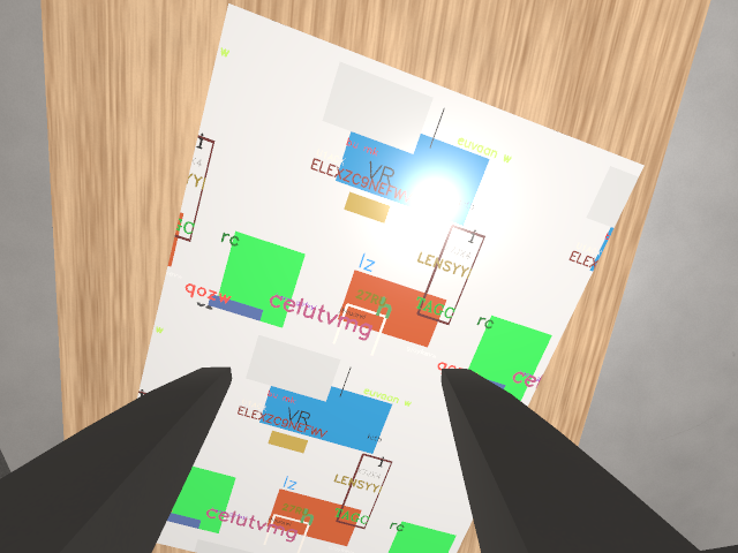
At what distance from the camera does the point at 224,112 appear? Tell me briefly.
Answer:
It's about 6.9 inches away.
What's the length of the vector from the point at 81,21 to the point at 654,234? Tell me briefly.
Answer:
It's about 11.5 inches.
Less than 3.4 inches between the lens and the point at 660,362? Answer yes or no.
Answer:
no
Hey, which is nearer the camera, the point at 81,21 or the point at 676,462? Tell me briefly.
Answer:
It looks like the point at 81,21 is nearer.
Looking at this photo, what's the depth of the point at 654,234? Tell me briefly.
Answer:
Somewhere near 7.6 inches.
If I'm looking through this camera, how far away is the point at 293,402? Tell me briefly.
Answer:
The point at 293,402 sits about 8.2 inches away.
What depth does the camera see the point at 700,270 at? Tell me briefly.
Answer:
Close to 7.8 inches.
